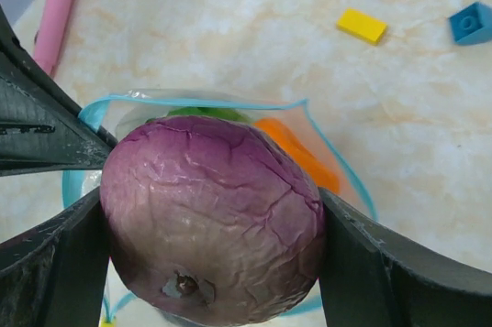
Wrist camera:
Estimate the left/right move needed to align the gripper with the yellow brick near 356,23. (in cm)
Maybe 15.1 centimeters to the right.
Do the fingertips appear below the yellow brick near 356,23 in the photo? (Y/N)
Y.
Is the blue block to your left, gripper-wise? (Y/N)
N
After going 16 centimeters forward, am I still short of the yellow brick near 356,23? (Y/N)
Y
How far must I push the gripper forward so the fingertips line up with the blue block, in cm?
Still 26.3 centimeters.
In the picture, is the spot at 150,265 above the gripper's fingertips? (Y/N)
N.
